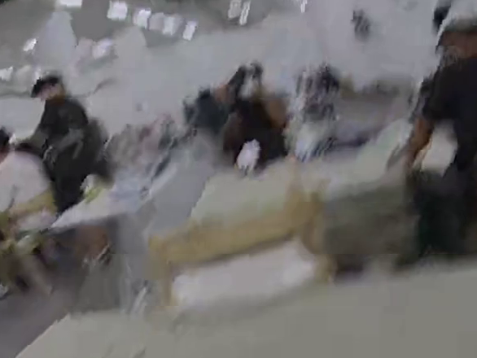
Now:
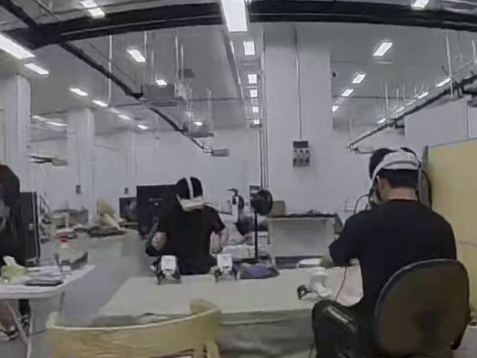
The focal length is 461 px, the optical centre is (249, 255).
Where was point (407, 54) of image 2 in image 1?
out of view
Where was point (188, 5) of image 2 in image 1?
out of view
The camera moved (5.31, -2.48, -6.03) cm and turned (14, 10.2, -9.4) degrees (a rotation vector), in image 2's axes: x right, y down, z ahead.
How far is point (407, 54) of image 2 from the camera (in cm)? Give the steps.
In image 1: out of view, so can't triangulate
Estimated depth ≈ 704.4 cm
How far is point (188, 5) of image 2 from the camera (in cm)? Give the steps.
In image 1: out of view, so can't triangulate
Estimated depth ≈ 590.2 cm
